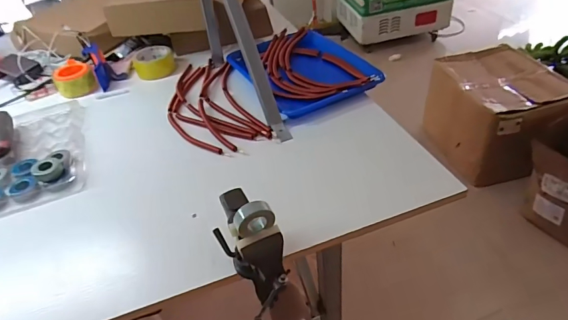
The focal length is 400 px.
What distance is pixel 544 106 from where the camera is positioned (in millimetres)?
1339

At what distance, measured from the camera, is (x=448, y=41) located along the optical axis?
101.78 inches

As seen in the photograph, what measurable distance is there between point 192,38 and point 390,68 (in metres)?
1.58

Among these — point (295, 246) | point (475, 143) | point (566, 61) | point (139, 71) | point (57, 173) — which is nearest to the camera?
point (295, 246)

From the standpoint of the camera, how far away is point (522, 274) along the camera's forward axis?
4.941 feet

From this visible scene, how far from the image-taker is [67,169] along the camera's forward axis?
704 millimetres

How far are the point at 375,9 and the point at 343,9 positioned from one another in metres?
0.46

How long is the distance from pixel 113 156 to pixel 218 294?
2.031ft

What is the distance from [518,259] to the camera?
4.939 feet

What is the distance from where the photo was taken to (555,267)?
148.1 centimetres

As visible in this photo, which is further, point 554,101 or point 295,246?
point 554,101

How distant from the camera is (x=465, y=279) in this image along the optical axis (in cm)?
154.9

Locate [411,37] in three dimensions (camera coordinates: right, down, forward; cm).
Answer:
(77.3, -74.5, 243.2)

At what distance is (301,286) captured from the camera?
973 millimetres

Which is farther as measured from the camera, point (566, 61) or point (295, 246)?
point (566, 61)

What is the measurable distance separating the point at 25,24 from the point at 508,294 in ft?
6.06

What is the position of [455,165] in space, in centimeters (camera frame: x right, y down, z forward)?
(72.2, 2.1, 168.7)

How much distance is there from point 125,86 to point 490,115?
3.764 ft

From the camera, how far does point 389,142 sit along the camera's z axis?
27.84 inches

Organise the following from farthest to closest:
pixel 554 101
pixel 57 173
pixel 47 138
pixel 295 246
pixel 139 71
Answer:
pixel 554 101 → pixel 139 71 → pixel 47 138 → pixel 57 173 → pixel 295 246

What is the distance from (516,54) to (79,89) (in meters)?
1.52

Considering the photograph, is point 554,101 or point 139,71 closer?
point 139,71

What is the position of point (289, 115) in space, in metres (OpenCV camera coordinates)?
(0.011, -0.087, 0.788)
